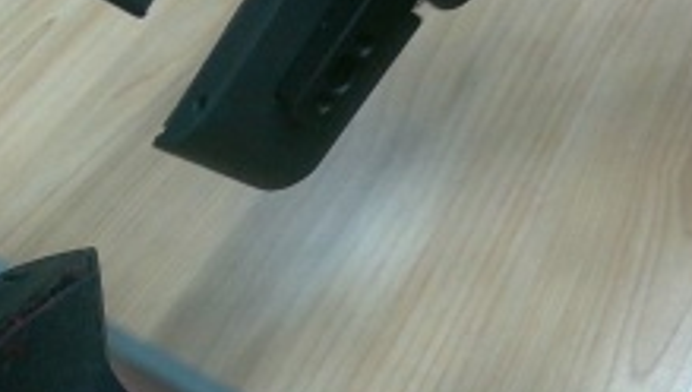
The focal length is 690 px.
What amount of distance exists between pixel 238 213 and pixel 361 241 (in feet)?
0.16

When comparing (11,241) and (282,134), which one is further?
(11,241)

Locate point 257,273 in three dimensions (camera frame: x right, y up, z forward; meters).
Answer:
(-0.031, -0.027, 0.239)

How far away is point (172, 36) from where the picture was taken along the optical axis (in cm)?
31.2

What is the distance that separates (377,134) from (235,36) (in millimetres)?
170

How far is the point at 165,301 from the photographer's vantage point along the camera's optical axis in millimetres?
235

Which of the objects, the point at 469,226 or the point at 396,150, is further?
the point at 396,150

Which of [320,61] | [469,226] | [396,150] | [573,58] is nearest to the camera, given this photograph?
[320,61]

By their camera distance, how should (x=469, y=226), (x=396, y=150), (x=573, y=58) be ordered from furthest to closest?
(x=573, y=58)
(x=396, y=150)
(x=469, y=226)

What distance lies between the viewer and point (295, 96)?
0.10m

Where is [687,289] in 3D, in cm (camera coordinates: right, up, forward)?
(11.4, -3.1, 22.4)

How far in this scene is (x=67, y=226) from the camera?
0.842ft

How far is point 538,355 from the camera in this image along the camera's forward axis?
214mm

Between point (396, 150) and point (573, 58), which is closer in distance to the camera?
point (396, 150)

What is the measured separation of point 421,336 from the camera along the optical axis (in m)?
0.22

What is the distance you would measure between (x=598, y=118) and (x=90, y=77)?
21.1cm

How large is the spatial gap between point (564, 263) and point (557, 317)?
0.02 m

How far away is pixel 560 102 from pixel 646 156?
0.129 ft

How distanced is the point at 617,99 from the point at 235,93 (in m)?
0.21

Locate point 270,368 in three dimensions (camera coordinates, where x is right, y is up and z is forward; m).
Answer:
(-0.024, -0.056, 0.218)

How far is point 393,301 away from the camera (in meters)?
0.23

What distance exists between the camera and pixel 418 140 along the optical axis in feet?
0.88

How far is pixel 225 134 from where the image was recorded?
106 mm
